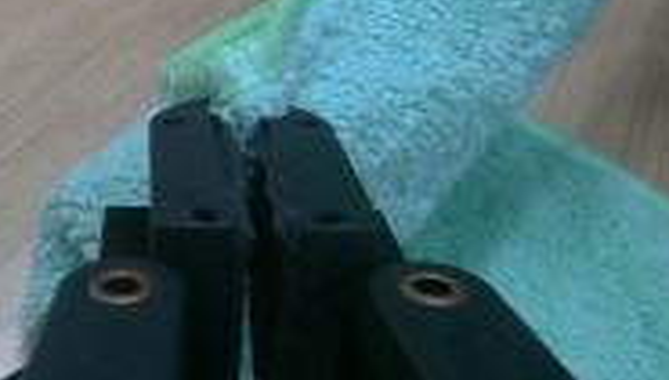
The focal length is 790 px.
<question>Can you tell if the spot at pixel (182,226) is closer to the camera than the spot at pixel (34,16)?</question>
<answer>yes</answer>
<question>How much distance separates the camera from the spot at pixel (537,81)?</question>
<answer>The spot at pixel (537,81) sits about 14.8 cm away.</answer>
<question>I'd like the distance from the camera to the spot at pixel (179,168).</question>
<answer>Roughly 8.9 cm from the viewpoint.</answer>
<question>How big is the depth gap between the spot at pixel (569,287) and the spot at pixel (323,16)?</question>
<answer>It's 8.7 cm farther away.</answer>
